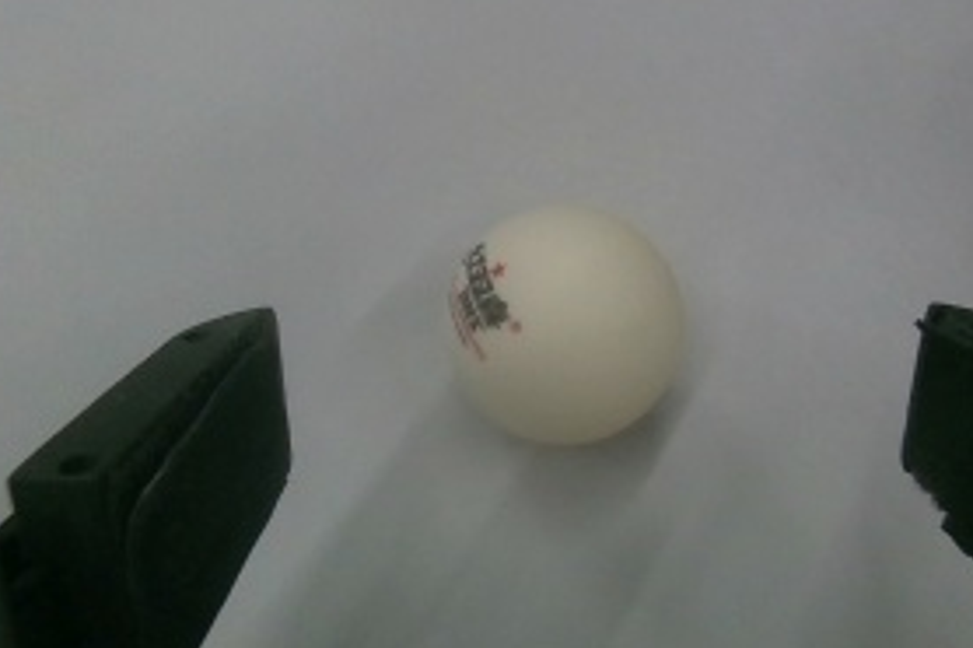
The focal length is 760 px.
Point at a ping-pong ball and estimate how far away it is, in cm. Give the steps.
Pixel: (565, 295)
Edges: (567, 208), (567, 443)
Size in pixels = 443 - 208 = 235 px
True size ≈ 3.7 cm
Depth = focal length * true size / size in pixels = 760 * 3.7 / 235 = 12.0 cm
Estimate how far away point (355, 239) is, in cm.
16.1
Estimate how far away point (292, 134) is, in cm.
17.6
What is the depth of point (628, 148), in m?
0.183
